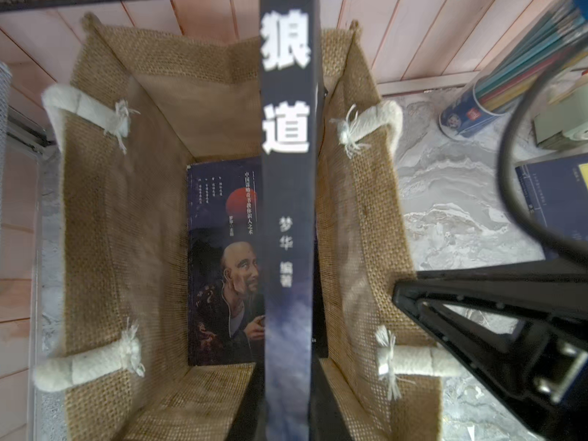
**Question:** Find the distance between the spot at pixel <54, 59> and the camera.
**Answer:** Estimated at 29.7 centimeters.

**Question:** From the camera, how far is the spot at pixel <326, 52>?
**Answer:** Depth: 16.8 centimeters.

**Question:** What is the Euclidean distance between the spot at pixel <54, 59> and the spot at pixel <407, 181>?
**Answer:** Straight line: 49.8 centimeters.

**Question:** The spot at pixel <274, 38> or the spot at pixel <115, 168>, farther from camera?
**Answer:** Farther: the spot at pixel <115, 168>

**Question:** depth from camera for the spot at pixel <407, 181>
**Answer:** Roughly 39.7 centimeters from the viewpoint.

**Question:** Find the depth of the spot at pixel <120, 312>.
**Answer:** Estimated at 14.7 centimeters.

